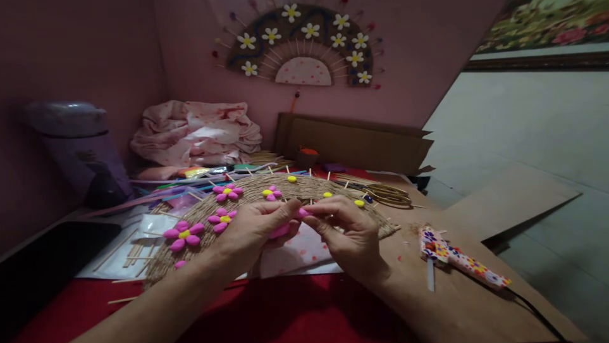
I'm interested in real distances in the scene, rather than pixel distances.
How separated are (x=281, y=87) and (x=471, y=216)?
1.552 metres

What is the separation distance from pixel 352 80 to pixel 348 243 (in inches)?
20.87

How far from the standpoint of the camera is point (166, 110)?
413 mm

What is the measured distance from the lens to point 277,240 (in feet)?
0.770

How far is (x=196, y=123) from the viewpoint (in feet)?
1.441

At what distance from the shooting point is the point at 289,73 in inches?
19.08

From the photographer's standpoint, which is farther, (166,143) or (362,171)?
(362,171)

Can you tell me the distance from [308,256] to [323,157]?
42.1 cm

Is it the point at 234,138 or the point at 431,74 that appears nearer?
the point at 234,138

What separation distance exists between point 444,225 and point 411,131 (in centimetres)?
127.7

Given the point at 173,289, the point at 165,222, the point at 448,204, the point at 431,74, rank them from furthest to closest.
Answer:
1. the point at 448,204
2. the point at 431,74
3. the point at 165,222
4. the point at 173,289

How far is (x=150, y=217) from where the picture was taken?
309 mm

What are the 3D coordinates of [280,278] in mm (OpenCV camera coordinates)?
(-33, 186, 267)

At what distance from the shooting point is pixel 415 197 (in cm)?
53.6

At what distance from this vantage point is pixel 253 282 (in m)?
0.259

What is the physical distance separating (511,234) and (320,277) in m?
1.464

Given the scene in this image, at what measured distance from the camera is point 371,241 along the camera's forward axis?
22.1cm

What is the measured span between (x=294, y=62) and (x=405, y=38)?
0.278 metres

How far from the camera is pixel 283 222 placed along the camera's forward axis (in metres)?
0.220

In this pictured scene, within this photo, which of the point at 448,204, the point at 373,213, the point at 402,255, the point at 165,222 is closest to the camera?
the point at 165,222

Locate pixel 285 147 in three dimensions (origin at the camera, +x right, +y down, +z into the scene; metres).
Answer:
(-0.063, -0.103, 0.630)

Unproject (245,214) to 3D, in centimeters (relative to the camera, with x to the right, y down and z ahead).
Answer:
(-6.8, 6.5, 22.3)

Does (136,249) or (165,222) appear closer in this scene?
(136,249)
